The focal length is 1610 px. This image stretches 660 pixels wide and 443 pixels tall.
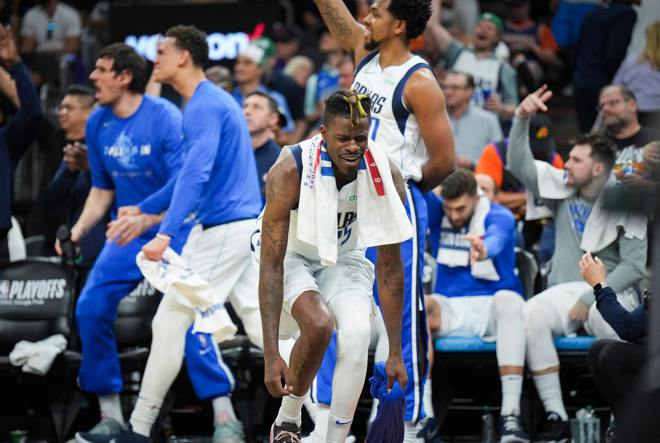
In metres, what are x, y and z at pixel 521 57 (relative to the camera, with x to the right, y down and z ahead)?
(2.16, -1.85, 18.16)

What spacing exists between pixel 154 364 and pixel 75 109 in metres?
3.79

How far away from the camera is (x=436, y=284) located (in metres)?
11.8

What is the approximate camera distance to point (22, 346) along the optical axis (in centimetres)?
1103

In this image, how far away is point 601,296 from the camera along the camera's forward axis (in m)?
9.14

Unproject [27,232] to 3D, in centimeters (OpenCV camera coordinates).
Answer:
(-277, 10, 1470)

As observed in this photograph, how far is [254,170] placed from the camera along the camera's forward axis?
10977 mm

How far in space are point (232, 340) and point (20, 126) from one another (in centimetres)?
276

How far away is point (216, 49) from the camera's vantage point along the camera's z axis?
2048 centimetres

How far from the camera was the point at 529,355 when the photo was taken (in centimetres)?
1035

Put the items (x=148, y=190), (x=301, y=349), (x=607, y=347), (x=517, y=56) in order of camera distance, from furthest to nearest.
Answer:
(x=517, y=56) → (x=148, y=190) → (x=607, y=347) → (x=301, y=349)

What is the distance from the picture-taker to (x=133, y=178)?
11.0m

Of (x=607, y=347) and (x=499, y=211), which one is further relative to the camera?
(x=499, y=211)

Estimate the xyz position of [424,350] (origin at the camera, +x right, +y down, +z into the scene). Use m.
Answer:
(0.53, 0.72, 9.01)

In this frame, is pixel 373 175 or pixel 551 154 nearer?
pixel 373 175

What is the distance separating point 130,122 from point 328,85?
7882mm

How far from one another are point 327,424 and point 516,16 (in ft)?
45.5

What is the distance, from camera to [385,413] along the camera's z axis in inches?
292

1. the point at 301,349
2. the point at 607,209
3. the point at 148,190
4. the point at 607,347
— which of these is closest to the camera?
the point at 607,209

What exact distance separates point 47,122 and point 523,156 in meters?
5.68

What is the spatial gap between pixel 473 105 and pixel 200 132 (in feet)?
19.0

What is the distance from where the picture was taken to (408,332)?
28.0 ft

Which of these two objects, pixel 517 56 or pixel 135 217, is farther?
pixel 517 56
